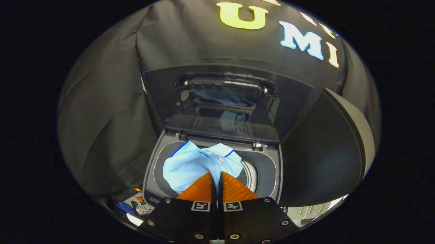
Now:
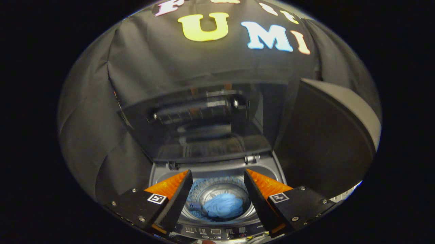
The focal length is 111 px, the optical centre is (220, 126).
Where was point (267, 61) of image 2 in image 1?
[295, 62]
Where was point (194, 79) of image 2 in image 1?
[221, 60]
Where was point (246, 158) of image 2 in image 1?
[255, 144]
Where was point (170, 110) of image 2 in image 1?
[203, 80]
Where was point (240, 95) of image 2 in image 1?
[270, 83]
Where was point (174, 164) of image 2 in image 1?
[184, 135]
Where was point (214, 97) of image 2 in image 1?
[246, 78]
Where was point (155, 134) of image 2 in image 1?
[177, 102]
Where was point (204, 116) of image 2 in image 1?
[234, 93]
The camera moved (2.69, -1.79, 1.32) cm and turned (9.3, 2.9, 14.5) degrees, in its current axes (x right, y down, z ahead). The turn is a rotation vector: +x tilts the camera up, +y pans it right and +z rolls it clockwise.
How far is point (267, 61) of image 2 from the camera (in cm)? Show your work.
Same point in image 1: (295, 62)
Lens distortion: too large to triangulate
Depth ≈ 58.1 cm
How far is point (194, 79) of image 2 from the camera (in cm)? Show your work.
Same point in image 1: (221, 60)
Lens distortion: too large to triangulate
Depth ≈ 60.3 cm
